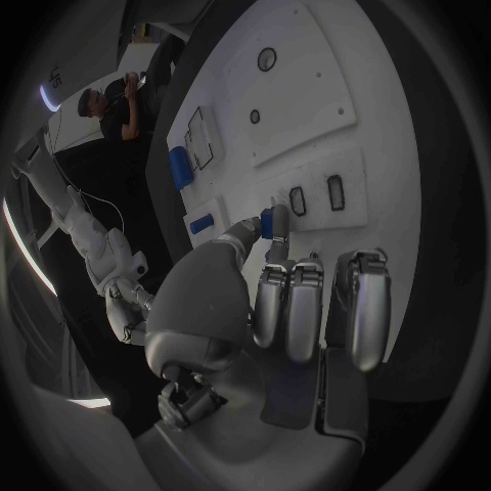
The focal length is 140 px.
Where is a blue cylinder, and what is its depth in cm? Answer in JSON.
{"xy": [181, 171], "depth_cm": 22.3}
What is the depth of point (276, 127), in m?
0.11
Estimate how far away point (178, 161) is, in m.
0.22
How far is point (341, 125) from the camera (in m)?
0.08
